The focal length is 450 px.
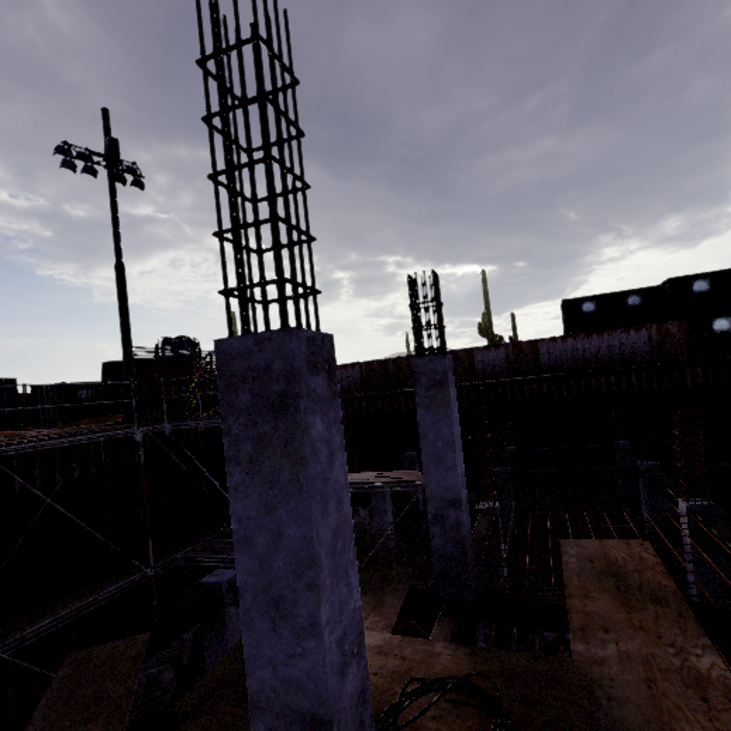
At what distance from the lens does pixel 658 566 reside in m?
7.66

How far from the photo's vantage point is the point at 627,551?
8455 mm

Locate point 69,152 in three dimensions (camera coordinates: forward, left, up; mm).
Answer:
(16727, 10517, 7516)

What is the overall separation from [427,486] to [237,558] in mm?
5056

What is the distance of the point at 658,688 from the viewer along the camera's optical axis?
4817 millimetres

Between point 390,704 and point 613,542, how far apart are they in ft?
20.3

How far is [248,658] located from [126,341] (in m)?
15.8

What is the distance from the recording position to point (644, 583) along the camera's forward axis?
7.14m

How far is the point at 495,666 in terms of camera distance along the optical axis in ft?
18.0

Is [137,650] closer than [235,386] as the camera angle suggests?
No

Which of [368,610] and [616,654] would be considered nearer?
[616,654]

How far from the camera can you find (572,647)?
5.74 metres

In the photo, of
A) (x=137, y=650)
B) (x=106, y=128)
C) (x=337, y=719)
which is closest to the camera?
(x=337, y=719)

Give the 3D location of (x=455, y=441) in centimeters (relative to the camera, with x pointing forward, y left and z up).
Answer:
(748, -152, -131)

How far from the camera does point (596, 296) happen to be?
30936 mm

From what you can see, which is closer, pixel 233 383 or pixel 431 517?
pixel 233 383

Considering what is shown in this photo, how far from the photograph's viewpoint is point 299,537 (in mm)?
2820

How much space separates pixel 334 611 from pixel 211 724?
12.1ft

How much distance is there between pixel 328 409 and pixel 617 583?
6.89 m

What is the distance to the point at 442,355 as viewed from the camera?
7534 mm

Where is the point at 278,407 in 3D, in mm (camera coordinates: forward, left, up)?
(2887, 552, -280)

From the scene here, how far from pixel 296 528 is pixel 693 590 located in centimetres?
1217

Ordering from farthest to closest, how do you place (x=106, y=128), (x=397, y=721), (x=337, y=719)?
(x=106, y=128)
(x=397, y=721)
(x=337, y=719)
